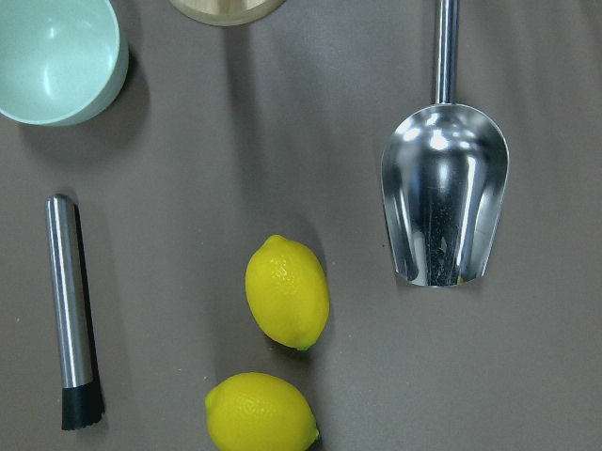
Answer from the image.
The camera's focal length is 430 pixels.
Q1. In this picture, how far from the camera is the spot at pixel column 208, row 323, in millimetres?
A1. about 391 mm

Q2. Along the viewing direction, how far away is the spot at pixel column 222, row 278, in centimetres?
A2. about 39.2 cm

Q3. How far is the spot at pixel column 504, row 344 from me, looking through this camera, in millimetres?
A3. about 360 mm

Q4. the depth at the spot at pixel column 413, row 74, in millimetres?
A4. about 384 mm

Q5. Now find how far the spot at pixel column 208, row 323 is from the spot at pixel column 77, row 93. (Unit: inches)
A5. about 9.9 in

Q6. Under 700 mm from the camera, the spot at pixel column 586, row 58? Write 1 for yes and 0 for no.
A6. 1

